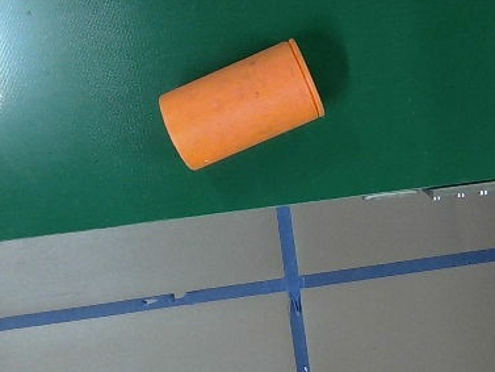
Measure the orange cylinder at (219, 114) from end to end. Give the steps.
Physical size ≈ 8.3 cm
Endpoints: (169, 136), (311, 75)
Size in the image = √((311 - 169)² + (136 - 75)²) = 155 px
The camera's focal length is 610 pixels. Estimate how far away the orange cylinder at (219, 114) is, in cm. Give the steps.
Distance = focal length · physical size / size in the image = 610 · 8.3 / 155 = 32.7 cm
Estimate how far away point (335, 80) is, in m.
0.358
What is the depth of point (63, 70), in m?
0.355
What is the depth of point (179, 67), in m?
0.356
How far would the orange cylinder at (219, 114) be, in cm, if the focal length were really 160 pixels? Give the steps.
Distance = focal length · physical size / size in the image = 160 · 8.3 / 155 = 8.6 cm
